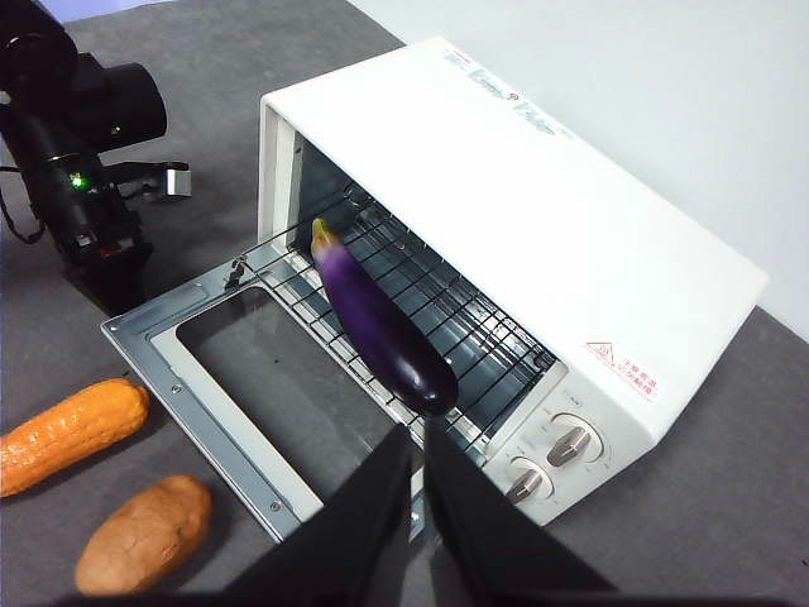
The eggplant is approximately 4 cm in width.
